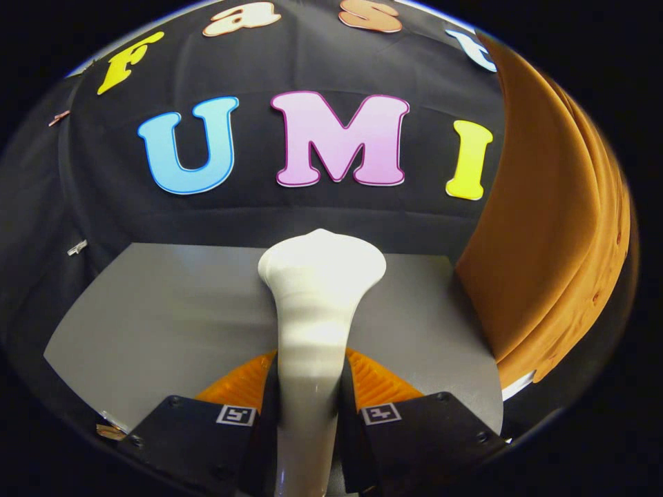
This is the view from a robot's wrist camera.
Query: At what distance from the camera does the flat grey tabletop @ (153, 317) appear?
[A] 4.3 inches
[B] 7.4 inches
Result: [B]
Query: From the camera, how far is the spot at (327, 152)?
[A] 35.8 inches
[B] 11.7 inches
[C] 62.7 inches
[D] 20.5 inches
Result: [D]
Query: Need the closer of the spot at (238, 237) and the spot at (479, 241) to the camera.
[A] the spot at (479, 241)
[B] the spot at (238, 237)
Result: [A]
Query: What's the depth of the spot at (147, 300) in this frame?
[A] 4.0 inches
[B] 8.1 inches
Result: [B]
